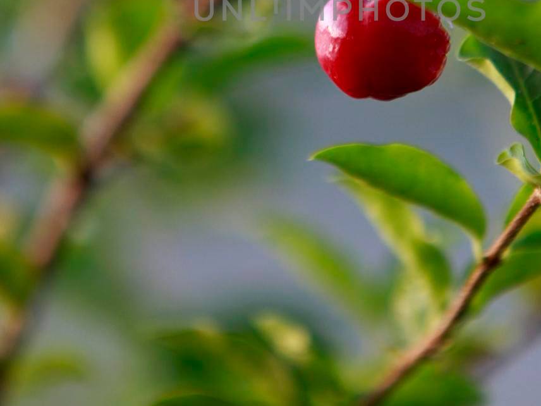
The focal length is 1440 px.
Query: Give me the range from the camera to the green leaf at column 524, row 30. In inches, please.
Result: 7.7 in
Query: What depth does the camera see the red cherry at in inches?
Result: 8.7 in
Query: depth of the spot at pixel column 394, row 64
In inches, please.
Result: 8.7 in
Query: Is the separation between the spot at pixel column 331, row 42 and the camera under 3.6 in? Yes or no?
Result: no
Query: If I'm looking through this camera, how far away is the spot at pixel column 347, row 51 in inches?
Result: 8.7 in
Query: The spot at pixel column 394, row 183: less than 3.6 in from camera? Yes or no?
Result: no
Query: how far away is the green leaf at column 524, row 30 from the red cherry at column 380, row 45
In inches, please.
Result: 1.2 in
